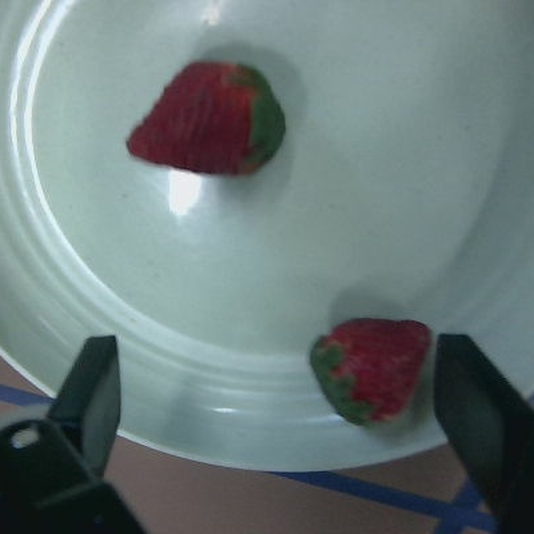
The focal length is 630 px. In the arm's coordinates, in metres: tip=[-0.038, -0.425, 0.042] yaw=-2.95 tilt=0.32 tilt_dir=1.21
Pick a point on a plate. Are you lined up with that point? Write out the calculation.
Plate: pixel (449, 43)
Going straight down, the gripper lands at: (293, 278)
Error right in the picture ≈ 0.037 m
Error up in the picture ≈ 0.073 m
Picture right, in the arm's axes = (cos(yaw), sin(yaw)) = (cos(-2.95), sin(-2.95)) = (-0.982, -0.190)
Picture up, in the arm's axes = (-sin(yaw), cos(yaw)) = (0.190, -0.982)
Move = error right * picture right + error up * picture up = 0.037 * (-0.982, -0.190) + 0.073 * (0.190, -0.982) = (-0.022, -0.079) m
Goal = tip + move = (-0.038, -0.425) + (-0.022, -0.079) = (-0.060, -0.504) m
Length of the move = sqrt((-0.022)^2 + (-0.079)^2) = 0.082 m
Lined up (within 0.02 m)? 0.082 >= 0.02, so no
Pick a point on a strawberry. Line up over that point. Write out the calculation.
Strawberry: pixel (216, 119)
Going straight down, the gripper lands at: (293, 278)
Error right in the picture ≈ -0.019 m
Error up in the picture ≈ 0.057 m
Picture right, in the arm's axes = (cos(yaw), sin(yaw)) = (cos(-2.95), sin(-2.95)) = (-0.982, -0.190)
Picture up, in the arm's axes = (-sin(yaw), cos(yaw)) = (0.190, -0.982)
Move = error right * picture right + error up * picture up = -0.019 * (-0.982, -0.190) + 0.057 * (0.190, -0.982) = (0.029, -0.052) m
Goal = tip + move = (-0.038, -0.425) + (0.029, -0.052) = (-0.009, -0.477) m
Length of the move = sqrt(0.029^2 + (-0.052)^2) = 0.060 m
Lined up before the move (within 0.02 m)? 0.060 >= 0.02, so no
